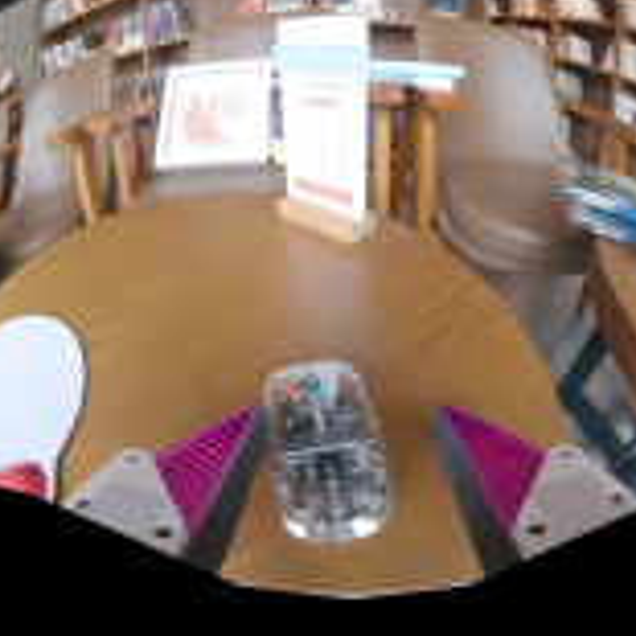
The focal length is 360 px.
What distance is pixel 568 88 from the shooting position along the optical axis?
1838 mm

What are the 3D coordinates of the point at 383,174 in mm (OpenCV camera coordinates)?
(130, -287, 673)

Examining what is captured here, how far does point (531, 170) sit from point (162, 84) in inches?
72.27

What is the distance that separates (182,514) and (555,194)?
88.6 centimetres

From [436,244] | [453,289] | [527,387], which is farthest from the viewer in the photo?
[436,244]

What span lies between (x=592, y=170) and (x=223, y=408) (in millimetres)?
592

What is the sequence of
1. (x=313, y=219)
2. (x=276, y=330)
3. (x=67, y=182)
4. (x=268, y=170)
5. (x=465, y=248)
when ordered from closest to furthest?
1. (x=276, y=330)
2. (x=313, y=219)
3. (x=465, y=248)
4. (x=268, y=170)
5. (x=67, y=182)

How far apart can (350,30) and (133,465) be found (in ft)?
1.049

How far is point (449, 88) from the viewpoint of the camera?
507mm

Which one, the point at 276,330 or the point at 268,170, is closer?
the point at 276,330

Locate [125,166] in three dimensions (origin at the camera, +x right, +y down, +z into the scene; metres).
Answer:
(-0.474, -0.343, 0.714)

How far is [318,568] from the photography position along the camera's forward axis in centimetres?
15.0

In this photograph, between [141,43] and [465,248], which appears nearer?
[465,248]

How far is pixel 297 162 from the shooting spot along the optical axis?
35.8 centimetres

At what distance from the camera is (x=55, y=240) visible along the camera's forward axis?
2.166 ft

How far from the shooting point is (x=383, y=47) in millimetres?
1532

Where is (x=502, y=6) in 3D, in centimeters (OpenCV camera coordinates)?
(195.2, -335.6, 235.8)

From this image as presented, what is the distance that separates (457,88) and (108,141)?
98.7cm

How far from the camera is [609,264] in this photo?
1.018 feet

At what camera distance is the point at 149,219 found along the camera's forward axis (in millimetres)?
418

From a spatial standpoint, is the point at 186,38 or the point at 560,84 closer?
the point at 186,38

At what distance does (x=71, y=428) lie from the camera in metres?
0.202

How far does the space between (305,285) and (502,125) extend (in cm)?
86.3
